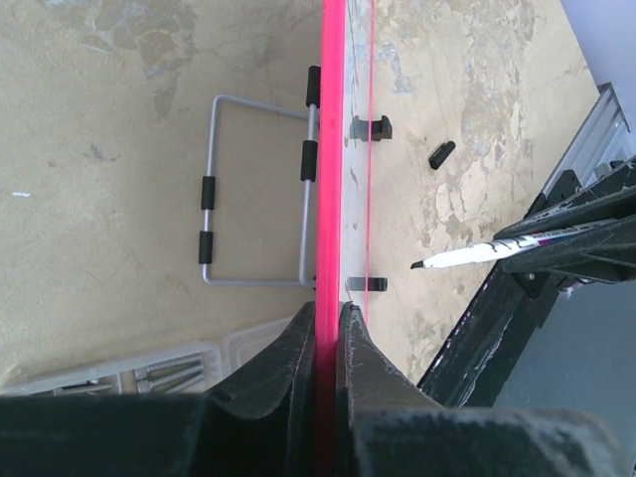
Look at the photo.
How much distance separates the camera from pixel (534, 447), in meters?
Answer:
0.030 m.
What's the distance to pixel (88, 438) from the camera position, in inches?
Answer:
1.3 in.
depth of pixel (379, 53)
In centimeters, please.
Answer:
43.9 cm.
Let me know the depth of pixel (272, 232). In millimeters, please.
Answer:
378 mm.
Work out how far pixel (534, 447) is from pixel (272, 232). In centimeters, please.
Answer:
35.4 cm.
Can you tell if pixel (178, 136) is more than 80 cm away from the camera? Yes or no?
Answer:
No.
